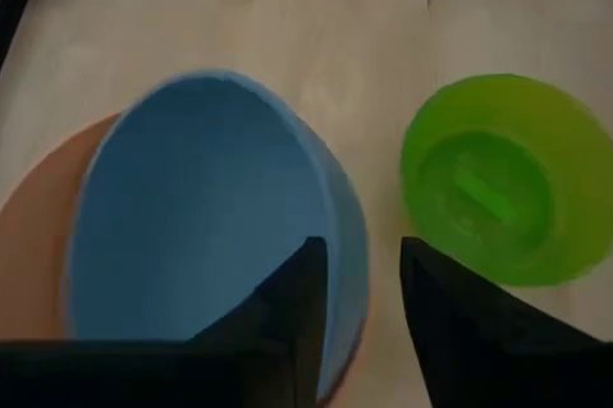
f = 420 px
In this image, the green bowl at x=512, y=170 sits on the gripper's right.
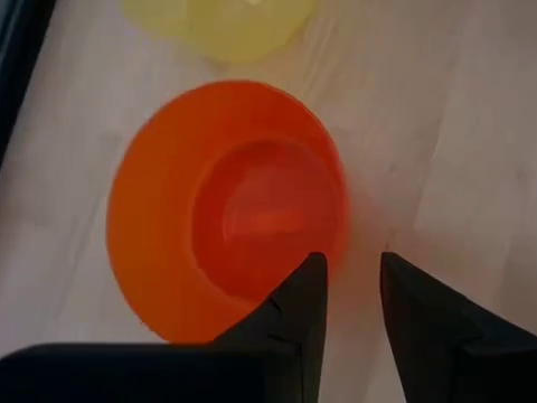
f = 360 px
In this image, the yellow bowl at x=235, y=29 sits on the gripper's left.
